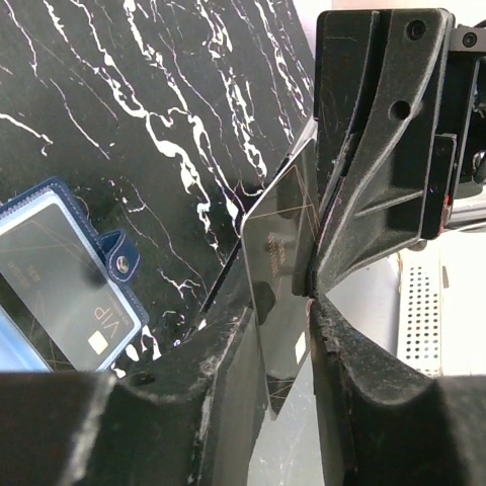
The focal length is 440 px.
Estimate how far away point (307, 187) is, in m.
0.15
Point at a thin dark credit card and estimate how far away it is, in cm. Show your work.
Position in the image: (36, 268)
Edges: (15, 323), (98, 267)
Size in the image = √((98 − 15)² + (323 − 267)²) = 100 px
Real size ≈ 5.2 cm
Depth = focal length × real size / size in the image = 440 × 5.2 / 100 = 22.9 cm
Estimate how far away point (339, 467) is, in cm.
6.9
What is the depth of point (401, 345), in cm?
80.1
